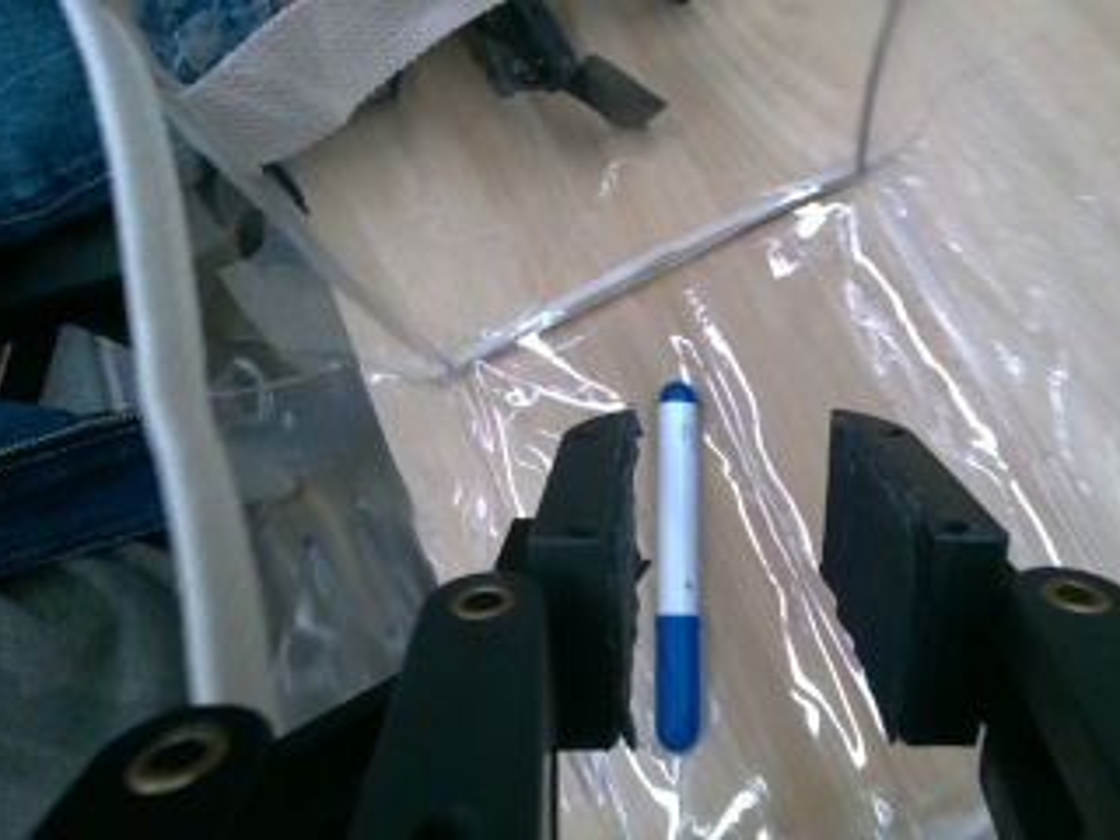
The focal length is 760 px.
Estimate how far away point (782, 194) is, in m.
0.330
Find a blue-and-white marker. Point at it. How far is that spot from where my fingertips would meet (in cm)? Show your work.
Where the fingertips would meet: pixel (727, 464), depth ≈ 11.2 cm
Blue-and-white marker: pixel (677, 568), depth ≈ 27.8 cm
Forward = object depth − fingertip depth = 27.8 − 11.2 = 16.6 cm
Right of the fingertips ≈ -0.5 cm
Down from the fingertips ≈ 4.8 cm
Total distance = √(forward² + right² + down²) = √(16.6² + (-0.5)² + 4.8²) = 17.3 cm
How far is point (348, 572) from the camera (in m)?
0.329
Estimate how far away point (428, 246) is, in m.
0.346
